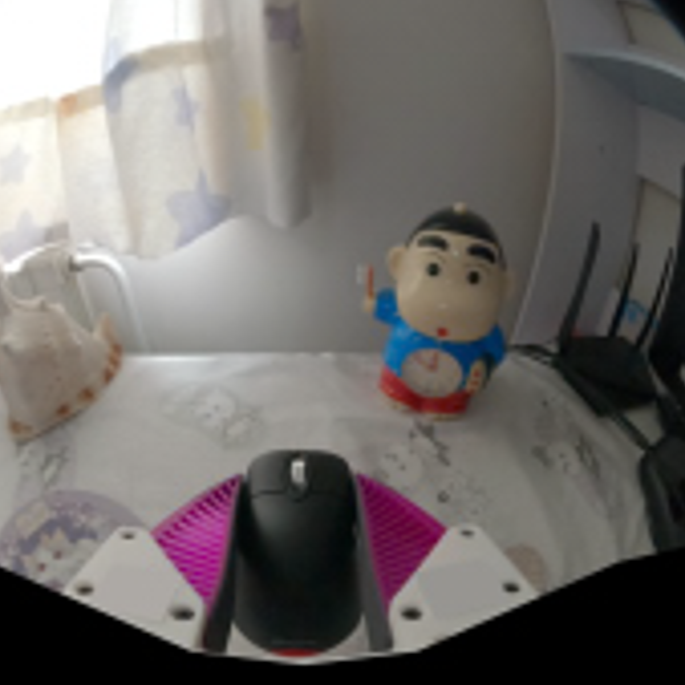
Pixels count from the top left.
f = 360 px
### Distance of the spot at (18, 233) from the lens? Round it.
0.46 metres.

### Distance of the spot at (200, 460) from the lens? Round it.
0.33 metres.

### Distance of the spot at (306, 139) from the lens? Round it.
0.46 metres.

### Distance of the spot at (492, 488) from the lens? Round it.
0.32 metres.

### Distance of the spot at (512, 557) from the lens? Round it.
0.26 metres.

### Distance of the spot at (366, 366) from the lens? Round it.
0.47 metres.

